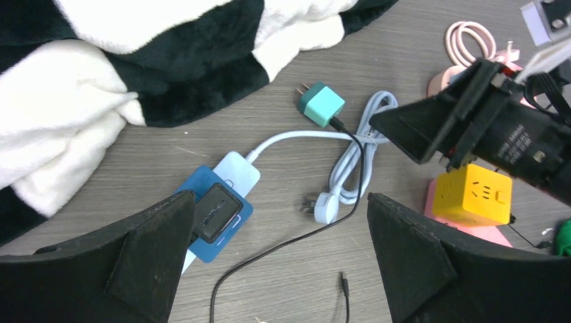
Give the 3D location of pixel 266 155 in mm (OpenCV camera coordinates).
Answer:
(-23, -10, 352)

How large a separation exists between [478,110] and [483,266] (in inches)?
9.11

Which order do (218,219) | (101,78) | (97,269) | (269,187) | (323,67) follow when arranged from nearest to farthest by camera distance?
1. (97,269)
2. (218,219)
3. (101,78)
4. (269,187)
5. (323,67)

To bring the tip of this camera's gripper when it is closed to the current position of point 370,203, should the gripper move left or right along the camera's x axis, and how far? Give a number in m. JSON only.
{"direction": "right", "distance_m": 0.045}

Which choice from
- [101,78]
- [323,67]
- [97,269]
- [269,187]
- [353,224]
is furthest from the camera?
[323,67]

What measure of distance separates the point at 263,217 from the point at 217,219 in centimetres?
15.0

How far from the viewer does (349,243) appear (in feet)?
1.194

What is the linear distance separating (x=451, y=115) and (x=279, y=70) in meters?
0.216

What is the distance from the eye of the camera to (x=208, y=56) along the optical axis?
0.303 meters

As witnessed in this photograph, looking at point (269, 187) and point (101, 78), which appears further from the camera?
point (269, 187)

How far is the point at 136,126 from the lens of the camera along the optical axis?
0.311m

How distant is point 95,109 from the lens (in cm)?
24.1

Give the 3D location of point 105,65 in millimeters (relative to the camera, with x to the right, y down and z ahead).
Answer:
(-141, -77, 226)

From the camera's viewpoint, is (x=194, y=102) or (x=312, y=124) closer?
(x=194, y=102)

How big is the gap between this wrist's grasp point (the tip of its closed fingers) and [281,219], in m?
0.198

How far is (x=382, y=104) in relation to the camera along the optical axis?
0.417 meters

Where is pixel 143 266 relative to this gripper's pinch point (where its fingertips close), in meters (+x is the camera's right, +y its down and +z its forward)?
(-0.045, 0.017, -0.053)

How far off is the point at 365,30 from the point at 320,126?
0.185 meters

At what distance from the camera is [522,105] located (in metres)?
0.240

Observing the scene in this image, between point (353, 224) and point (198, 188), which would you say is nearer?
point (198, 188)

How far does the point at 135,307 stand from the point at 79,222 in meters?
0.239

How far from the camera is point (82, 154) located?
0.266m

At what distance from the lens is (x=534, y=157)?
0.747 ft

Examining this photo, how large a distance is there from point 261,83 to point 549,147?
28.0 centimetres

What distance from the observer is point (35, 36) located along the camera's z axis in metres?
0.177

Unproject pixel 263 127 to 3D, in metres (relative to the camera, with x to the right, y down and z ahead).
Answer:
(-0.027, -0.044, 0.358)

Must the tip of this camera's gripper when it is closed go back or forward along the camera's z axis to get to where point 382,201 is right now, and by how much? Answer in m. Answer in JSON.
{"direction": "back", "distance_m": 0.022}
